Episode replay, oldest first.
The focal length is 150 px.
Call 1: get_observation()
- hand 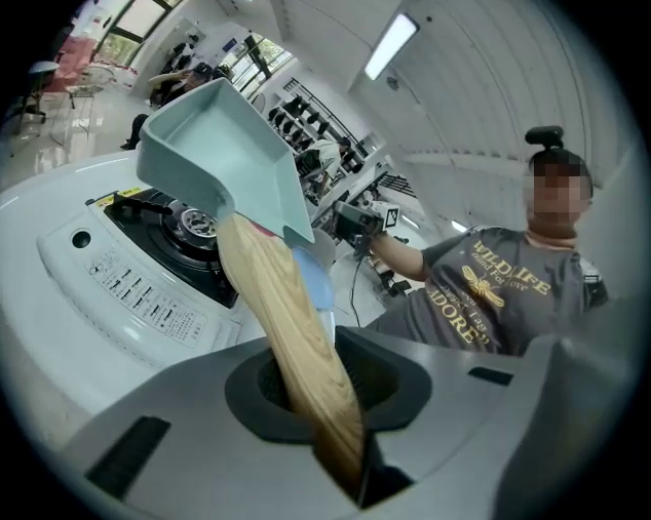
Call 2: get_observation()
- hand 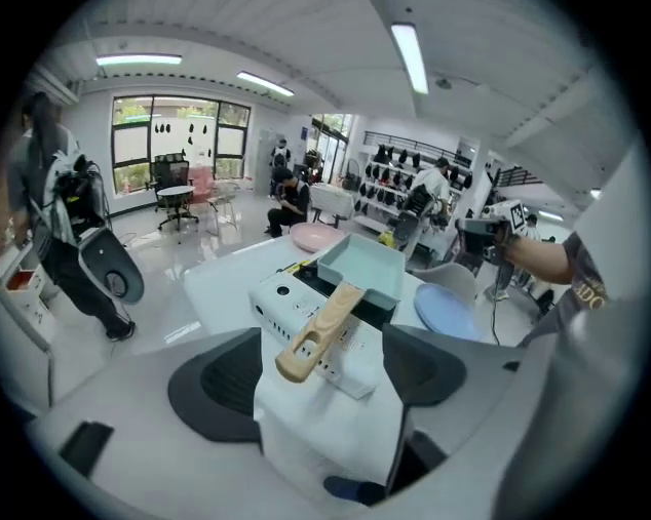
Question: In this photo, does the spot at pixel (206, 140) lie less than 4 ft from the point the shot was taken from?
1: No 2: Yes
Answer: 1

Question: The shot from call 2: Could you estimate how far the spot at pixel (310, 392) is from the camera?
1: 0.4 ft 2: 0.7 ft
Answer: 2

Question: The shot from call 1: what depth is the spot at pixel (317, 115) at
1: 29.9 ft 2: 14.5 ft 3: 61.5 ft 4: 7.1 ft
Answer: 4

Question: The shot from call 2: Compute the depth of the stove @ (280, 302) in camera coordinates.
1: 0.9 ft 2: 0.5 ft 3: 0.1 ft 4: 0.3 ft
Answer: 1

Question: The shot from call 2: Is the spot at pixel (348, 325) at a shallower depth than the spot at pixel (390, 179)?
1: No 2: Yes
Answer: 2

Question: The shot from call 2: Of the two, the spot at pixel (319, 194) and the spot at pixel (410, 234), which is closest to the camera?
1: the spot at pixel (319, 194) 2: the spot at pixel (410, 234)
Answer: 2

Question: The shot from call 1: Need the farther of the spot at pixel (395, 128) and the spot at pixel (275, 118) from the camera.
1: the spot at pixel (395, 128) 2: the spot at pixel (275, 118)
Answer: 1

